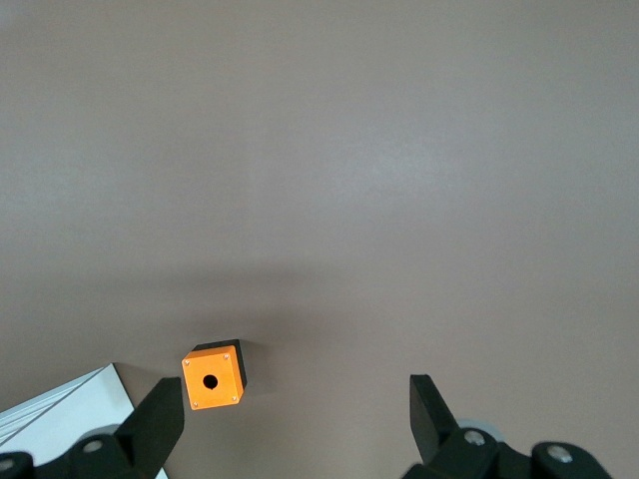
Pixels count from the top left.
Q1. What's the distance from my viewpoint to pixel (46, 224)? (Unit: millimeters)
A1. 602 mm.

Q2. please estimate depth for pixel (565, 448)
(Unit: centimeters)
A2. 9.4 cm.

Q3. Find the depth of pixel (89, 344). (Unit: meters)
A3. 0.618 m.

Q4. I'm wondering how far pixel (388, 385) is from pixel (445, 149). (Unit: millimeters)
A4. 382 mm.

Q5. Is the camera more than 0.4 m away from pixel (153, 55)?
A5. Yes.

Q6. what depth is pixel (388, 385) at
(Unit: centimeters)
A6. 61.8 cm.

